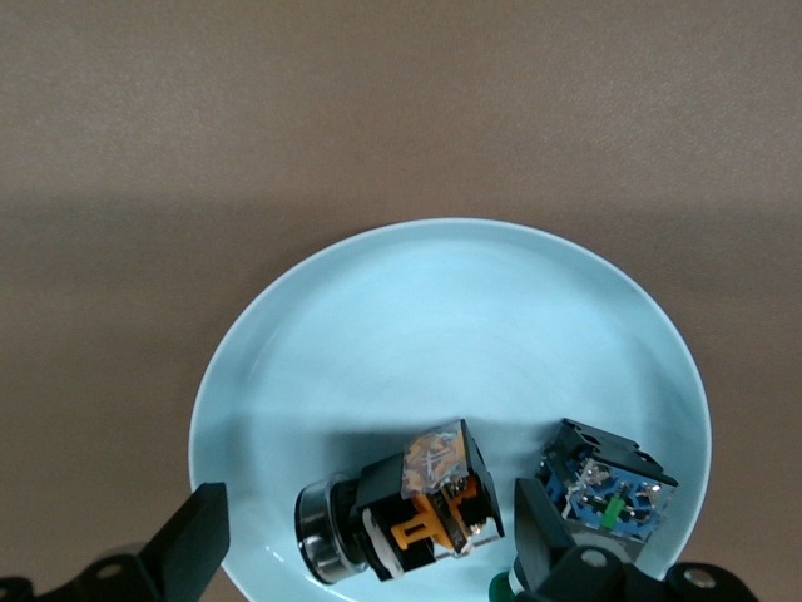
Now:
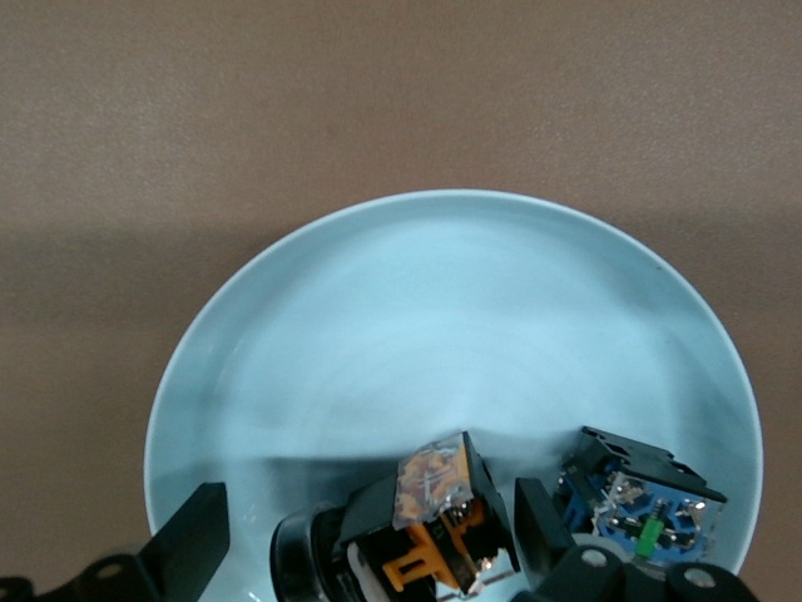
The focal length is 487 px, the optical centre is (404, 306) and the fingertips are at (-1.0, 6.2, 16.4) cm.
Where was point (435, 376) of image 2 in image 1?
[439, 370]
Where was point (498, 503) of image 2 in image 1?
[488, 480]
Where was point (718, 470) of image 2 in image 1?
[674, 458]
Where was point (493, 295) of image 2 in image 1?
[490, 303]
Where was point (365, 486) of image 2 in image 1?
[376, 462]
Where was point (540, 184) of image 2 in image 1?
[538, 211]
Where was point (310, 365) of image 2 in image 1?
[333, 354]
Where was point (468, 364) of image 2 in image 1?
[467, 361]
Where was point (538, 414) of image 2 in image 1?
[525, 406]
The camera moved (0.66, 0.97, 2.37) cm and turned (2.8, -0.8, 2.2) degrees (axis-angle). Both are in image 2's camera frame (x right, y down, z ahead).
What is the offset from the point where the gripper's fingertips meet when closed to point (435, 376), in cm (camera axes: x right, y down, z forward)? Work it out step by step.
Match in image 1: (439, 370)
Lens distortion: small
With the camera's turn undone = (439, 370) rotated by (-2.8, 0.8, -2.2) degrees = (449, 393)
Shift in y = 393 - 376 = 17 px
Pixels from centre = 393 - 306 = 87 px
Depth = (focal length · move down - pixels from centre · move ahead) / shift = (487 · 0.97 - 87 · 2.37) / 17 = (472.39 - 206.19) / 17 = 266.2 / 17 = 15.7 cm
Right of the camera = (x - centre x) · depth / focal length = (435 - 404) · 15.7 / 487 = 1.0 cm
Down from the camera = (y - centre y) · depth / focal length = (376 - 306) · 15.7 / 487 = 2.3 cm
From the fingertips = (right, down, depth) - fingertips = (1.0, 2.3, 15.7) - (-1.0, 6.2, 16.4) = (2.0, -3.9, -0.7) cm
Is that point where the fingertips would close? no
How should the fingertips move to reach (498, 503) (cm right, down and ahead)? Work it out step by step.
Match in image 1: (488, 480)
Lens distortion: small
With the camera's turn undone = (488, 480) rotated by (-2.8, 0.8, -2.2) degrees = (504, 504)
Shift in x = 504 - 498 = 6 px, too small to triangulate
Depth by eye ≈ 14.4 cm
Right of the camera = (x - centre x) · depth / focal length = (498 - 404) · 14.4 / 487 = 2.8 cm
Down from the camera = (y - centre y) · depth / focal length = (503 - 306) · 14.4 / 487 = 5.8 cm
From the fingertips = (right, down, depth) - fingertips = (2.8, 5.8, 14.4) - (-1.0, 6.2, 16.4) = (3.8, -0.4, -2.0) cm
Is that point where the fingertips would close? maybe
